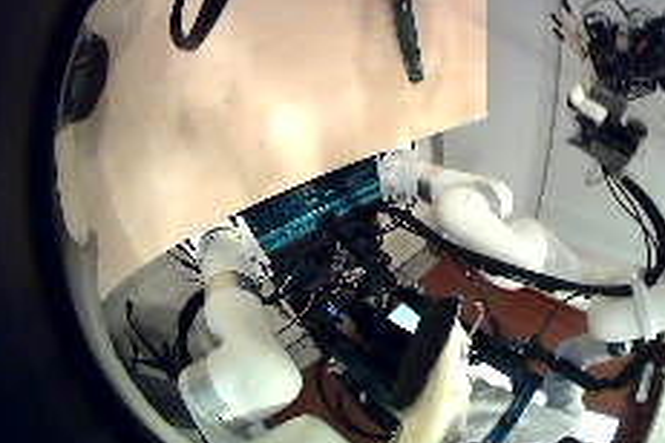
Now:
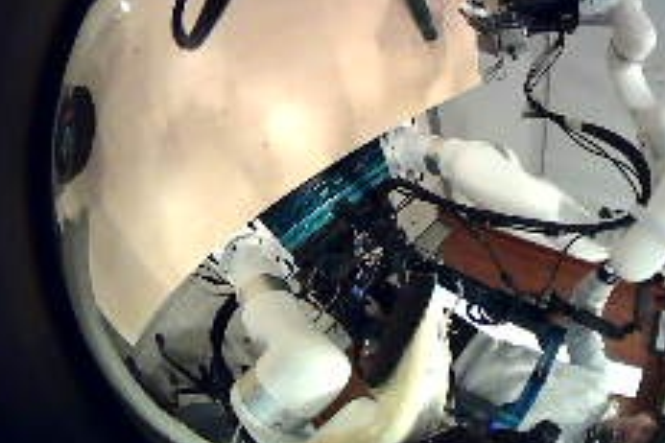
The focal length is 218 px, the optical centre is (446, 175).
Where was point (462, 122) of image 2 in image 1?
[463, 153]
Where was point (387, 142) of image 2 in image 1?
[383, 162]
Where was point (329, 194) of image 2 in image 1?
[316, 204]
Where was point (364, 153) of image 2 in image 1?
[358, 169]
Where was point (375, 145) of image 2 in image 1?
[371, 163]
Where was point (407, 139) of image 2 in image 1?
[403, 163]
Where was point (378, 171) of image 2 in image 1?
[369, 190]
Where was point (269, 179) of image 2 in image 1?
[262, 178]
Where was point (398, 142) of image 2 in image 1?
[394, 164]
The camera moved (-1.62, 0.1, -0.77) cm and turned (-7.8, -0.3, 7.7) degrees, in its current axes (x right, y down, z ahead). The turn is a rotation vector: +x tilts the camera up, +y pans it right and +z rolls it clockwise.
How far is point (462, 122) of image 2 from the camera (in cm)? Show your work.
Match in image 1: (463, 153)
Lens distortion: small
Corrected for the turn = (463, 153) rotated by (7.8, 0.3, -7.7) degrees = (459, 120)
Parallax in x = 459 − 462 = -3 px, too small to triangulate
Depth ≈ 146.7 cm
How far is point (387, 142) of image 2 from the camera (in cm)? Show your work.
Match in image 1: (383, 162)
Lens distortion: small
Corrected for the turn = (383, 162) rotated by (7.8, 0.3, -7.7) degrees = (380, 141)
Parallax in x = 380 − 387 = -7 px, too small to triangulate
Depth ≈ 54.2 cm
